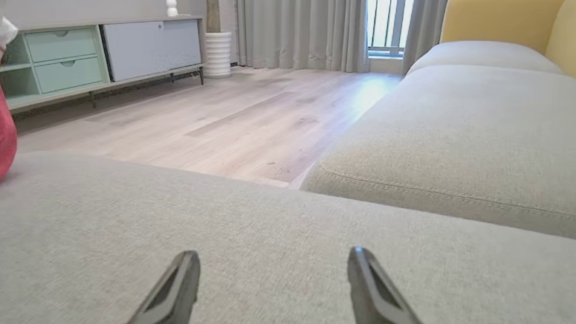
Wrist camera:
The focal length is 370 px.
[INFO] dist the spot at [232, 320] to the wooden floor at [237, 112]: 2.15 m
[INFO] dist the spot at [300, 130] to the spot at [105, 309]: 1.76 m
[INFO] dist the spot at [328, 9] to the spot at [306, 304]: 3.79 m
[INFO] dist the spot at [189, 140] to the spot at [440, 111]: 1.32 m
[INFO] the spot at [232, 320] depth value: 0.19 m
